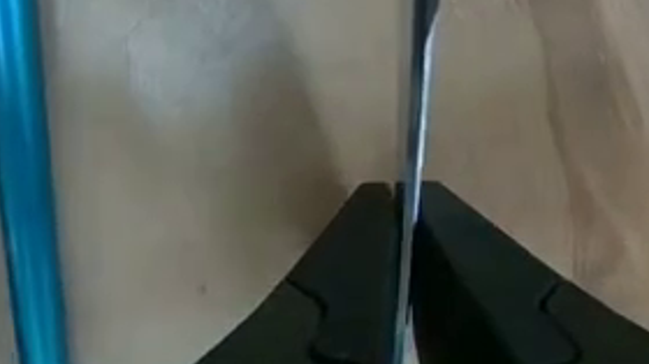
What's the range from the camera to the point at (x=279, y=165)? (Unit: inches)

4.3 in

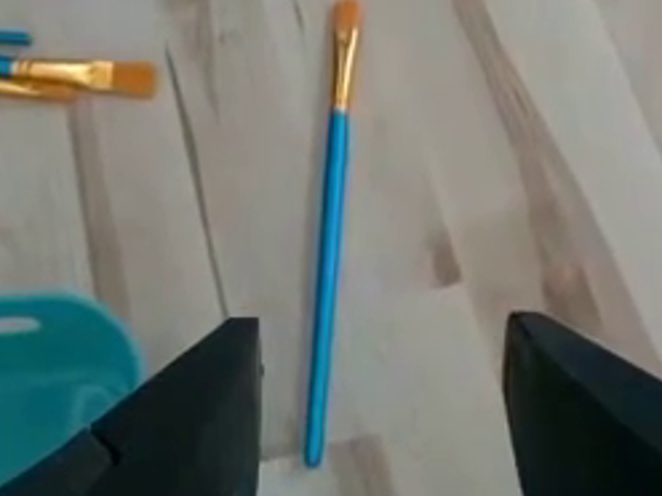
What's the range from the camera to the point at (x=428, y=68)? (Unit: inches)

13.7 in

